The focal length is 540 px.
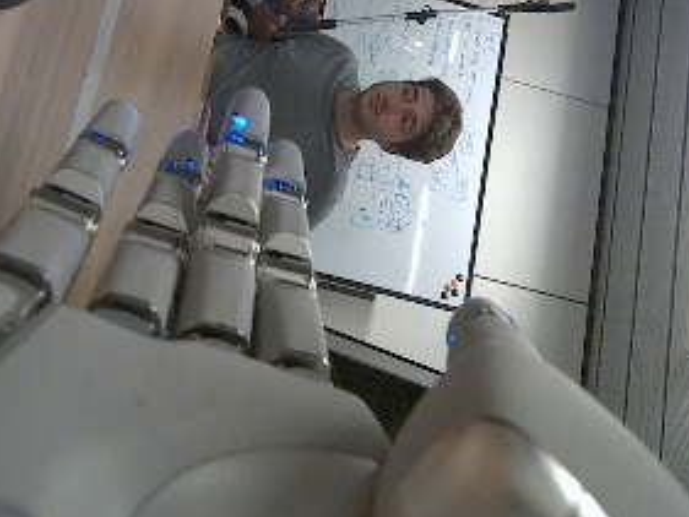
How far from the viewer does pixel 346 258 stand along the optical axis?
7.383 feet

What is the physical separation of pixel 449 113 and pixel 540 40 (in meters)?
1.897

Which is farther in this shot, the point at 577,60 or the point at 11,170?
the point at 577,60

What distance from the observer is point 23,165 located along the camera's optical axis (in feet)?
0.703

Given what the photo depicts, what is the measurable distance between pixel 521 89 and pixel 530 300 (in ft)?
3.306

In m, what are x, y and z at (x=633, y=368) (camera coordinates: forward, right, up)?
(2.412, 1.228, -0.424)

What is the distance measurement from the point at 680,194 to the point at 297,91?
69.83 inches

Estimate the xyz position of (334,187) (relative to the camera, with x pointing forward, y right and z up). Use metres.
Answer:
(1.512, -0.030, 0.188)

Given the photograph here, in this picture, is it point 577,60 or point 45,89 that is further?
point 577,60

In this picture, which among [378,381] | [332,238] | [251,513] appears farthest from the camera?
[332,238]

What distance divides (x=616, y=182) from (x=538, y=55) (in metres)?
0.732

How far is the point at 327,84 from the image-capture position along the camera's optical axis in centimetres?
141.1

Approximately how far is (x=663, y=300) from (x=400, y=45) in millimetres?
1481

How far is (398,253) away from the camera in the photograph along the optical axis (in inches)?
89.93

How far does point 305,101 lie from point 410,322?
3.812 feet

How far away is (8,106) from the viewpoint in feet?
0.633

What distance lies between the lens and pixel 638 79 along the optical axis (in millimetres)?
2727

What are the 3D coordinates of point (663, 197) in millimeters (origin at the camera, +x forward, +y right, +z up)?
(2409, 1381, 255)

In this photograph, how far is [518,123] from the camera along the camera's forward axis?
280.6 centimetres

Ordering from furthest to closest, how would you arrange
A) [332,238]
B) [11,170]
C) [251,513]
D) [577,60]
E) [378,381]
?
1. [577,60]
2. [332,238]
3. [378,381]
4. [11,170]
5. [251,513]

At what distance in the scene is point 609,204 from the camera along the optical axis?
279.3 cm

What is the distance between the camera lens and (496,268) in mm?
2731

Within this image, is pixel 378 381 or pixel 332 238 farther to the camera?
pixel 332 238
